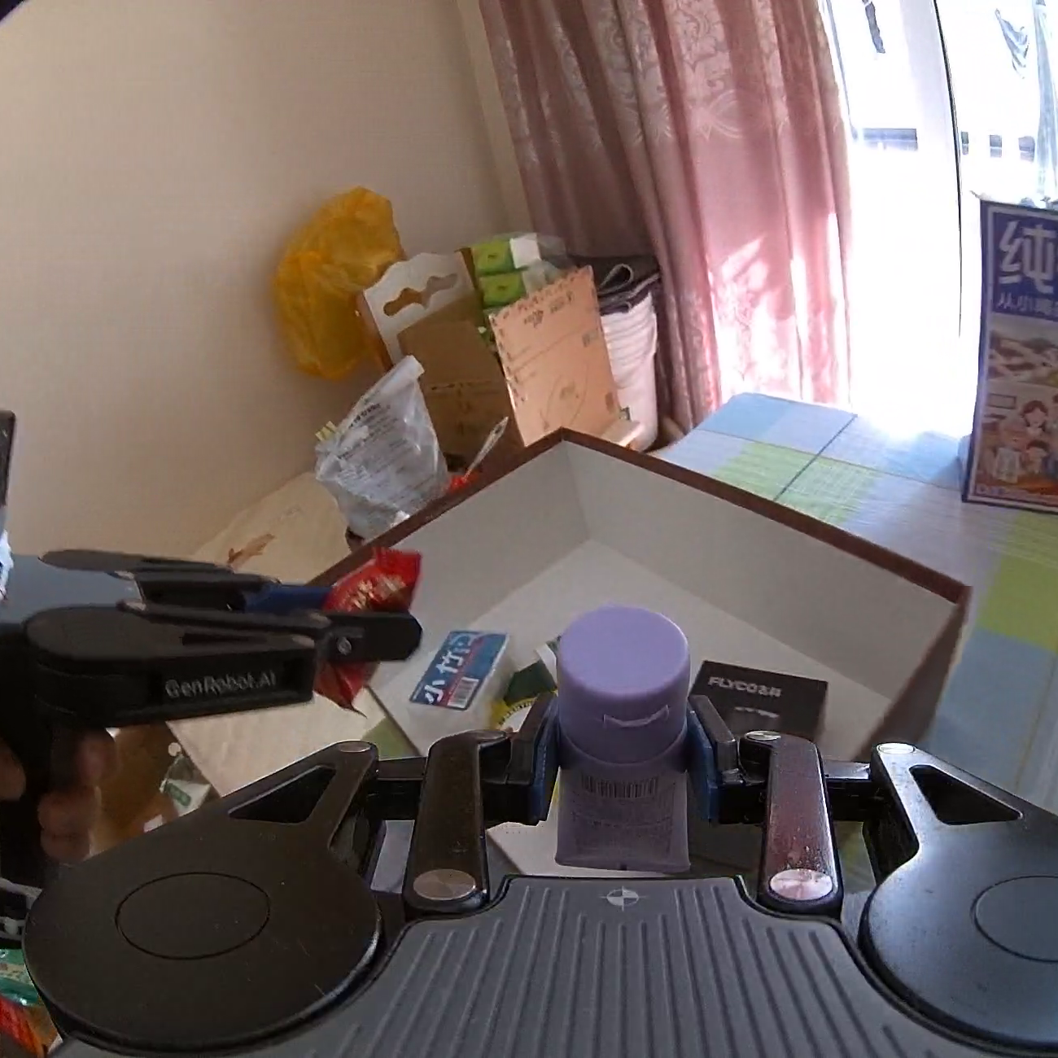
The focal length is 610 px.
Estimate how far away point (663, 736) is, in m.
0.108
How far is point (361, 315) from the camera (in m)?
1.206
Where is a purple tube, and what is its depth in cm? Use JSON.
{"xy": [621, 659], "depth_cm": 10.7}
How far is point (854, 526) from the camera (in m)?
0.507
